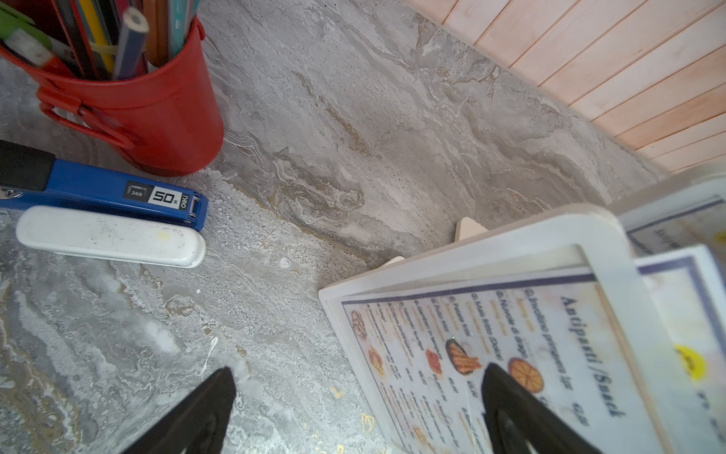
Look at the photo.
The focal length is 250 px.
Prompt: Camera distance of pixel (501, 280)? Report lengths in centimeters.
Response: 12.2 cm

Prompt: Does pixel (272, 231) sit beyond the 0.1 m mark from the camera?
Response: yes

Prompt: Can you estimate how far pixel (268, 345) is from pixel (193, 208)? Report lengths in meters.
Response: 0.130 m

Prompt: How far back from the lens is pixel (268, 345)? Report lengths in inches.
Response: 9.2 in

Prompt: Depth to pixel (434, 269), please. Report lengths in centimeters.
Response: 14.8 cm

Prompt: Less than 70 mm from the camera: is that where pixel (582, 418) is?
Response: no

